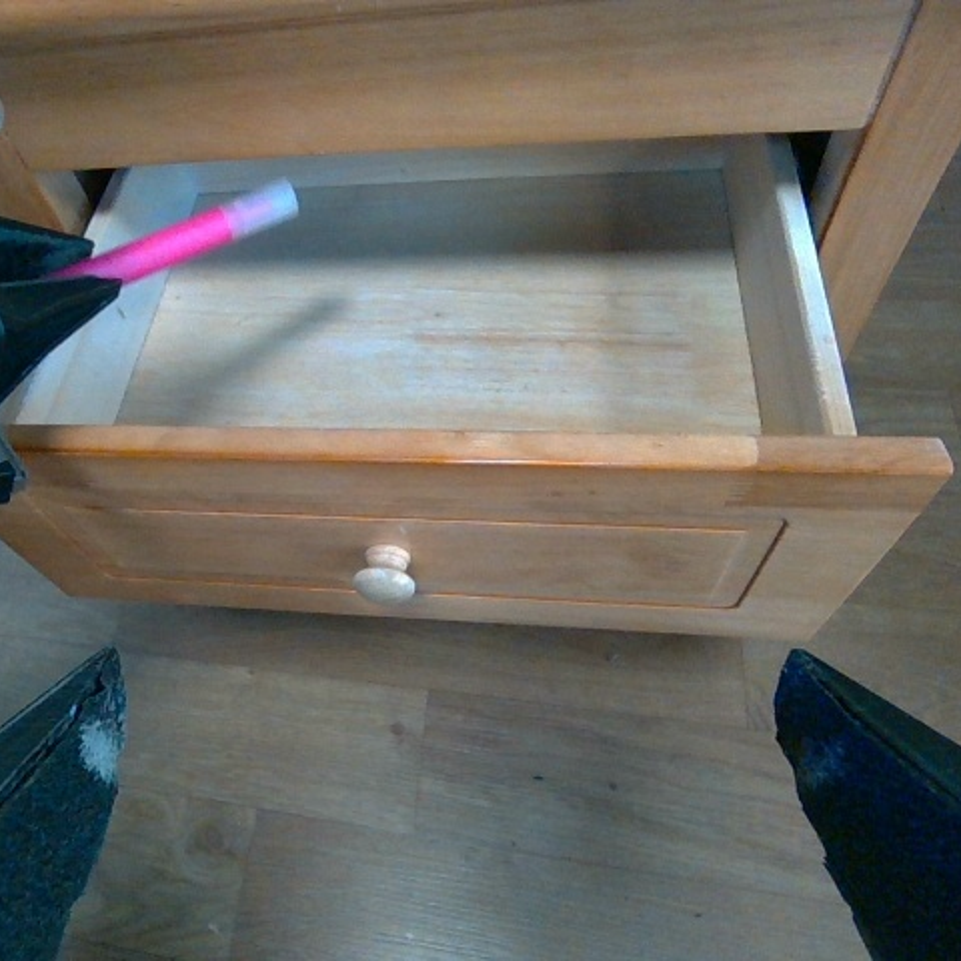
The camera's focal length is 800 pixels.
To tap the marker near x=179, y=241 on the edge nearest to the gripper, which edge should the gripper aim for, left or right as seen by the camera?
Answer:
right
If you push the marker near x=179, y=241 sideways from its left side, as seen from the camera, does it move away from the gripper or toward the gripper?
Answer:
toward the gripper
